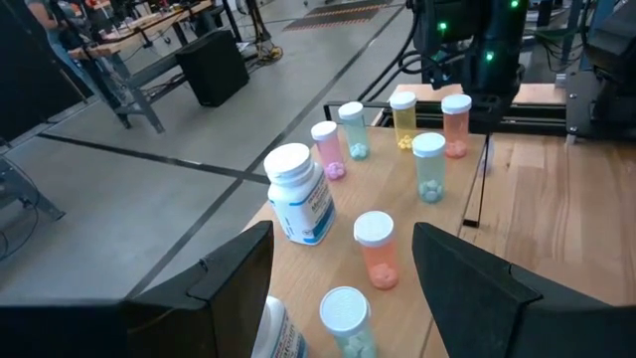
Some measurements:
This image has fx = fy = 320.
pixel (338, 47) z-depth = 3.6 meters
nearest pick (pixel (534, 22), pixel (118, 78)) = pixel (534, 22)
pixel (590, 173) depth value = 0.5 meters
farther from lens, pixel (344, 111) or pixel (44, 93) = pixel (44, 93)
